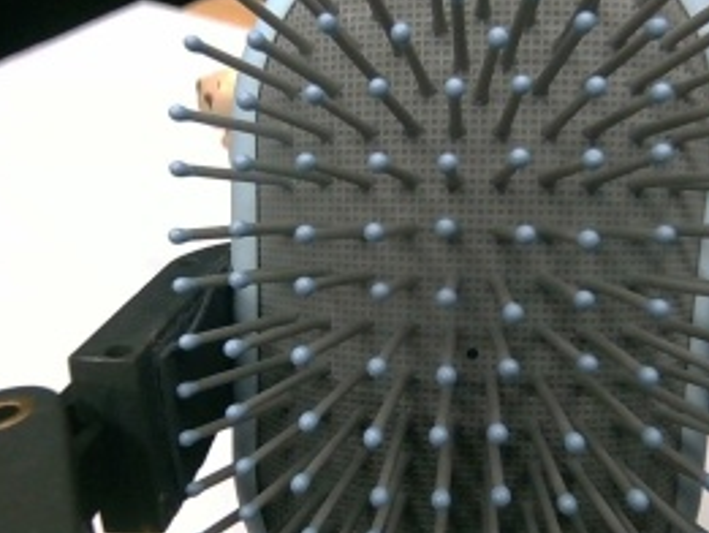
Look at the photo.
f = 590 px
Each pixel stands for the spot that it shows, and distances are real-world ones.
I'm wondering how far the spot at pixel (20, 137) is from the spot at pixel (522, 411).
Answer:
~44.7cm
What's the range from the camera to the spot at pixel (20, 137)?
Answer:
~43.2cm
does the spot at pixel (311, 447) sit further than 4.9cm away from the lens
Yes or no?
Answer:
yes
